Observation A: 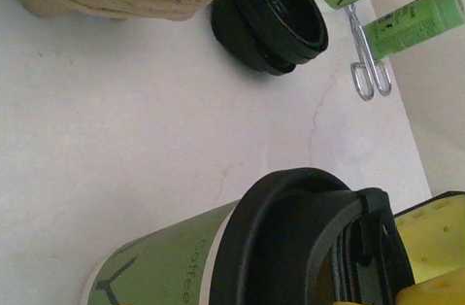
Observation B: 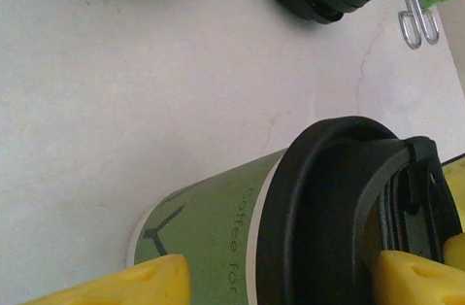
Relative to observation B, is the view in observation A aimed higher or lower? higher
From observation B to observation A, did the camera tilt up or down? up
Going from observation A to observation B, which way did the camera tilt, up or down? down
